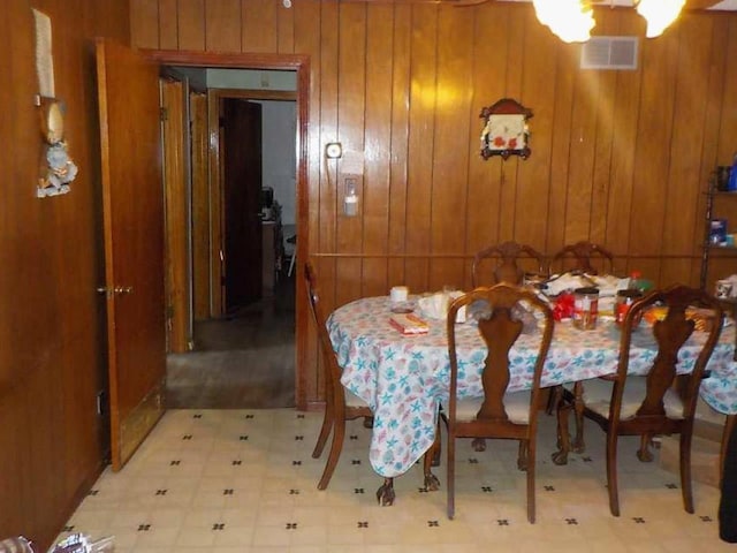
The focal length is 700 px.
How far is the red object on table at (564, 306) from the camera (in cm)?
331.6
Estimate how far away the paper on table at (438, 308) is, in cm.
332.2
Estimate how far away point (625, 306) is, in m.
3.381
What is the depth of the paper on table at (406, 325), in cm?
315.8
